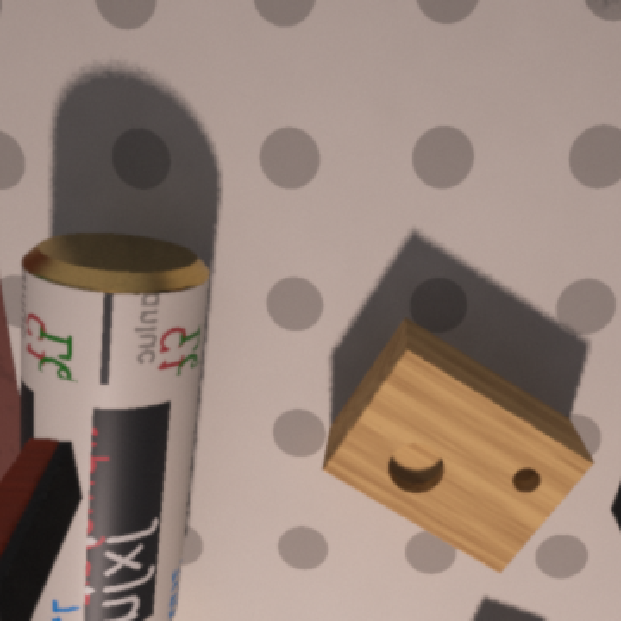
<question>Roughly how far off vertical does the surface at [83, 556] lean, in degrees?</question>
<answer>82</answer>
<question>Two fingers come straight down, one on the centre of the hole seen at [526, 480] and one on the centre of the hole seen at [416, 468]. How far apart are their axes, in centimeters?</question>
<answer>3</answer>
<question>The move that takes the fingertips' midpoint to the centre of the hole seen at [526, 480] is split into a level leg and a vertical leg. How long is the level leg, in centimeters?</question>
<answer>7</answer>
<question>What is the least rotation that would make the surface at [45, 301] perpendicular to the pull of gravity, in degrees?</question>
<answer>23</answer>
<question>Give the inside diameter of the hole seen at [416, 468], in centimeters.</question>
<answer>2</answer>
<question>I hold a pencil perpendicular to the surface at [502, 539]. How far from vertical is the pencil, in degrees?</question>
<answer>0</answer>
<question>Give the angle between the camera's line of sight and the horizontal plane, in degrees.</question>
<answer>72</answer>
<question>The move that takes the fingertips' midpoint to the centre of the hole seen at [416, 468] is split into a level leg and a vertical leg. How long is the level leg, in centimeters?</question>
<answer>4</answer>
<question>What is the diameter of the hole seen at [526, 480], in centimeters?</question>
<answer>1</answer>
